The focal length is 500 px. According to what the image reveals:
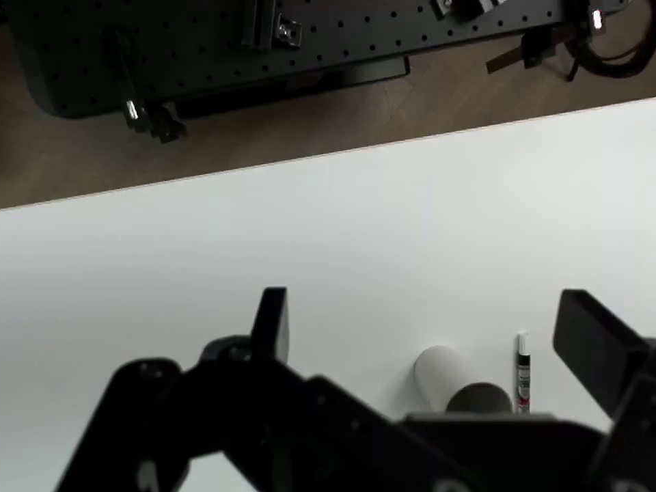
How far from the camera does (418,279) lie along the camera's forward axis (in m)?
0.662

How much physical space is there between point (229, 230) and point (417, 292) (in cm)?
25.8

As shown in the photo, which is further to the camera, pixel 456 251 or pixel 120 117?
pixel 120 117

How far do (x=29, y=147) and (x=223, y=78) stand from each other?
3.154 ft

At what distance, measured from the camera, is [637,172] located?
680mm

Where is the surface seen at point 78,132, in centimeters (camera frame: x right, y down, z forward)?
(-63.1, -28.8, 127.7)

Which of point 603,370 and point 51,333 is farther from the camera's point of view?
point 51,333

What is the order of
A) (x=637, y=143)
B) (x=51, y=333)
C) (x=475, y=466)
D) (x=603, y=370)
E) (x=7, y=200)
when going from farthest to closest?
(x=7, y=200) > (x=637, y=143) > (x=51, y=333) > (x=603, y=370) > (x=475, y=466)

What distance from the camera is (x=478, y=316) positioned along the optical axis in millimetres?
681

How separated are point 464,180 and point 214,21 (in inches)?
13.95

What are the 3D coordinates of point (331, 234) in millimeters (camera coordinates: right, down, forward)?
(4, -15, 637)

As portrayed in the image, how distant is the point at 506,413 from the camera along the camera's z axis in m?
0.539

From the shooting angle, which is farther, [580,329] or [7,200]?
[7,200]

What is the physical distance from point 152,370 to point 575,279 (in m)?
0.699

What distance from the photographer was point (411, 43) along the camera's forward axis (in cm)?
56.7

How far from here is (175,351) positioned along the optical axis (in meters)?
0.634

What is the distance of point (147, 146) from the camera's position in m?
1.306

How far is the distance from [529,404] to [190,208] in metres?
0.540

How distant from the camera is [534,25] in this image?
582mm

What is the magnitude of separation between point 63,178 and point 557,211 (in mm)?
1169

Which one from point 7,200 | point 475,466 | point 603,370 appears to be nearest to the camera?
point 475,466

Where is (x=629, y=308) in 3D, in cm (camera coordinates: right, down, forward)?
(42.9, 8.9, 71.1)

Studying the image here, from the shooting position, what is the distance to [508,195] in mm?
661
